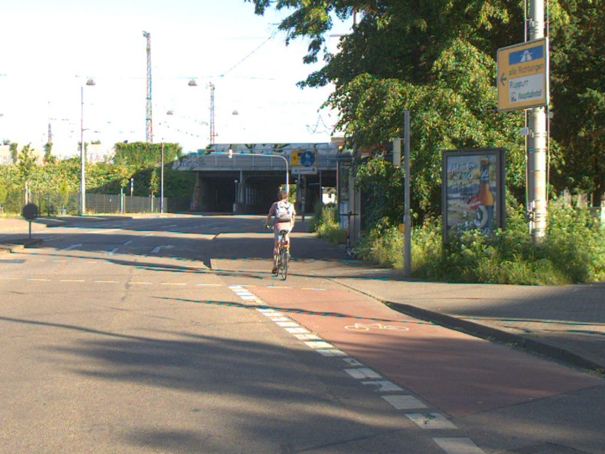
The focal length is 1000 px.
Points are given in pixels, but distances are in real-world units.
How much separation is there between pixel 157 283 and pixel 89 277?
6.63 ft

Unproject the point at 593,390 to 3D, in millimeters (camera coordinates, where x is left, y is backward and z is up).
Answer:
(-2383, -8420, -1278)

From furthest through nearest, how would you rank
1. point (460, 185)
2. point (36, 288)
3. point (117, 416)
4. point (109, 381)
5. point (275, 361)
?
1. point (460, 185)
2. point (36, 288)
3. point (275, 361)
4. point (109, 381)
5. point (117, 416)

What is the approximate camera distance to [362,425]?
689 centimetres

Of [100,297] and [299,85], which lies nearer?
[100,297]

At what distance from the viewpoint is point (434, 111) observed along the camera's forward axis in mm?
25138

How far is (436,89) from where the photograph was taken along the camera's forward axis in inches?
1009

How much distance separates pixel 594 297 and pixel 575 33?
12.3 meters

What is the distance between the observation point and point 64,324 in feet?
39.3

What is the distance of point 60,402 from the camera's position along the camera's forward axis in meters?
7.53

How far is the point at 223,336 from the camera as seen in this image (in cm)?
1150

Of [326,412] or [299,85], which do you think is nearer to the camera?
[326,412]

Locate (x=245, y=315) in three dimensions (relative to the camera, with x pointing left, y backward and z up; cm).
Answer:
(80, -1416, -119)

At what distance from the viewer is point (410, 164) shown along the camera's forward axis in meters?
22.3

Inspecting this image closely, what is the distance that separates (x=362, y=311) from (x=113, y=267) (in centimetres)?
1044

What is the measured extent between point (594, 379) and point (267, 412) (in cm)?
329

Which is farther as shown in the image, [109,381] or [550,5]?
[550,5]

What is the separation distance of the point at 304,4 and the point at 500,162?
6.19 m

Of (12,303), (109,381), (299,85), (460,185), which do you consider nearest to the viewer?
(109,381)

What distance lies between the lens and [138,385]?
8239mm

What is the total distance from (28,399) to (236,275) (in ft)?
48.5

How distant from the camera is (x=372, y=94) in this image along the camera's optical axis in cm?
2644

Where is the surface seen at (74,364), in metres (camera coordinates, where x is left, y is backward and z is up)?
(2.10, -9.19, -1.21)
